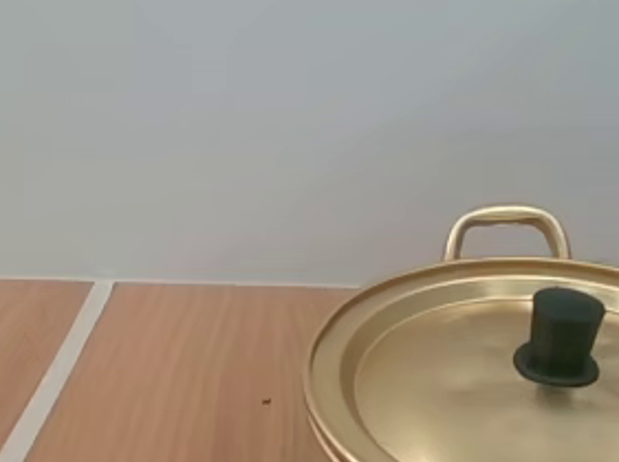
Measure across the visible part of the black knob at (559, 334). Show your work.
Actual span ≈ 3.2 cm
Opposite edges: (554, 385), (564, 286)
Span in the image = √((564 − 554)² + (385 − 286)²) = 100 px
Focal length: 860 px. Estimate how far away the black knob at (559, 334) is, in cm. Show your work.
Depth = focal length × actual span / span in the image = 860 × 3.2 / 100 = 27.5 cm
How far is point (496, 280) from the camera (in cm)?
34.4
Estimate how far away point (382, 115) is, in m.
0.449
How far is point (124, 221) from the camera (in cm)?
48.7
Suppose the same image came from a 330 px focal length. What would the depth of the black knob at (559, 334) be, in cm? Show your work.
Depth = focal length × actual span / span in the image = 330 × 3.2 / 100 = 10.6 cm
